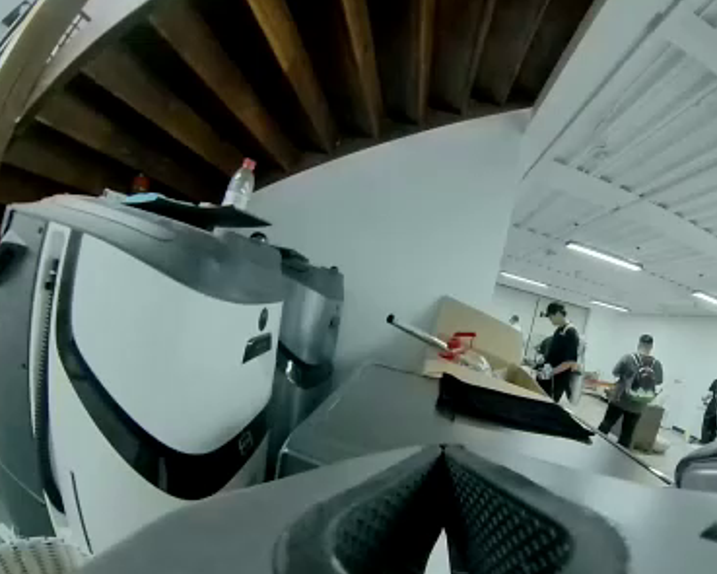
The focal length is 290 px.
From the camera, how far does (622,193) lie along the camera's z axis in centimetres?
194.6

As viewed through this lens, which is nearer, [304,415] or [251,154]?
[304,415]

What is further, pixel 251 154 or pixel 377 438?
pixel 251 154

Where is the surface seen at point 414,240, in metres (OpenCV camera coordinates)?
(0.322, -0.277, 1.692)

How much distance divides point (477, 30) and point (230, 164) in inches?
55.02

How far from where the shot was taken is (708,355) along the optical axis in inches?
99.17

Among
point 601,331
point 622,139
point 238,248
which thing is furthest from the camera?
point 601,331

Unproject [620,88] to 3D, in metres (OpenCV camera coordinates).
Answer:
(1.385, -1.185, 1.053)

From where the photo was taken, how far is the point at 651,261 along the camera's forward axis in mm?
2661

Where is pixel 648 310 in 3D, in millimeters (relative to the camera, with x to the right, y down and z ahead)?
(5193, 381, 3674)

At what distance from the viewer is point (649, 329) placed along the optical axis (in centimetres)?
343.7

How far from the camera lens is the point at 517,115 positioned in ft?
5.287

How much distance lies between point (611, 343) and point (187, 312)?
19.120 feet

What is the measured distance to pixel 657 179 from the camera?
5.024ft

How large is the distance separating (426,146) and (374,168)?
0.348 m

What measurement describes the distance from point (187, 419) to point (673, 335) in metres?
6.164

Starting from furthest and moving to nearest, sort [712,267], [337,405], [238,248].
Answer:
[712,267]
[238,248]
[337,405]

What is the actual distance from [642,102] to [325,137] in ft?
6.224

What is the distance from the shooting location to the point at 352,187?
5.709 ft

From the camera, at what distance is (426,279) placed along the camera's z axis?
66.49 inches

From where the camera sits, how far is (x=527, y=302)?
404.9 cm

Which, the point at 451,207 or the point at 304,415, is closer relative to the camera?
the point at 304,415

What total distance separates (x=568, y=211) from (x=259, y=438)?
132.65 inches
